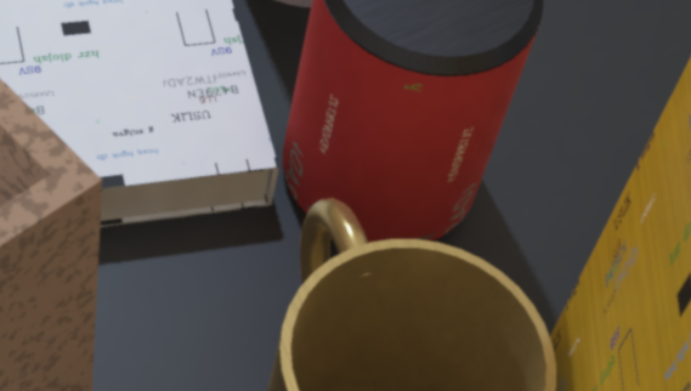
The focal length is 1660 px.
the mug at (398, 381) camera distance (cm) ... 56.7
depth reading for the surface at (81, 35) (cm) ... 60.8
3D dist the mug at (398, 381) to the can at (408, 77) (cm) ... 11.2
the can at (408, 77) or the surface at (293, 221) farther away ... surface at (293, 221)
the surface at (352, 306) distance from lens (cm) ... 52.2
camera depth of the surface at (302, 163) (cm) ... 58.7
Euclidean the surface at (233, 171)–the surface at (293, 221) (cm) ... 3.4
